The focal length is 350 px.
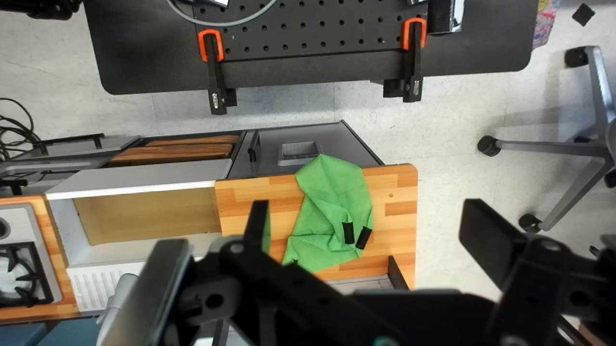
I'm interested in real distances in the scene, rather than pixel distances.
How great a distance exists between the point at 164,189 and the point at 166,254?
0.635 metres

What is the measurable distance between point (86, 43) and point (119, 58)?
0.802m

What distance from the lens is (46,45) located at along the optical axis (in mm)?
1126

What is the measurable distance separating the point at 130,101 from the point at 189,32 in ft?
2.682

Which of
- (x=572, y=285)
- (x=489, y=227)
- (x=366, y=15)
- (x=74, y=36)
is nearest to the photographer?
(x=572, y=285)

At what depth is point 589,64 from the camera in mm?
1142

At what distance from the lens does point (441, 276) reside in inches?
56.73

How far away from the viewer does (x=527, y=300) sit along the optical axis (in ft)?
0.277

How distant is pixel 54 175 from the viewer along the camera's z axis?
970 mm

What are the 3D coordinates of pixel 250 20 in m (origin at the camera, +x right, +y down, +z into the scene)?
(-0.079, -0.209, 0.481)

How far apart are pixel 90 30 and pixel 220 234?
1.562 ft

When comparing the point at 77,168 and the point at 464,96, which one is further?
the point at 464,96

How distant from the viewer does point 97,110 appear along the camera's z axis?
119.6cm

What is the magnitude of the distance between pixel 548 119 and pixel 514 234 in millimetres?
1399

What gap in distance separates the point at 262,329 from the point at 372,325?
37mm

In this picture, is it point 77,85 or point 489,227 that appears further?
point 77,85

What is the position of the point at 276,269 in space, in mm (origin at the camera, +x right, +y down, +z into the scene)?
(-9, 26, 95)

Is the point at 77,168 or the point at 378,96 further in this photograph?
the point at 378,96

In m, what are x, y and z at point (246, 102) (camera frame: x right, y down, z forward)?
(-0.209, -0.243, 1.187)

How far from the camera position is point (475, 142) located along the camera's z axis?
127.2 centimetres

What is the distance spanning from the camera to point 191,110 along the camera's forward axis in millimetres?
1200

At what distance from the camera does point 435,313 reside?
88mm

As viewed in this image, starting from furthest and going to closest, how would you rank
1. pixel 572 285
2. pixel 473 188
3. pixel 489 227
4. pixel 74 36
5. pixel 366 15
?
pixel 473 188, pixel 74 36, pixel 366 15, pixel 489 227, pixel 572 285
